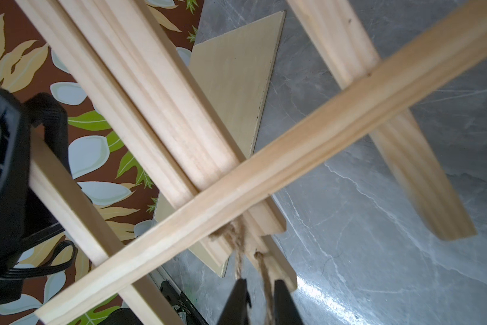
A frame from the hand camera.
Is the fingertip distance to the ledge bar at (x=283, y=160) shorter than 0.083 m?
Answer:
Yes
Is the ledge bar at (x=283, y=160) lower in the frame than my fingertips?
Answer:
No
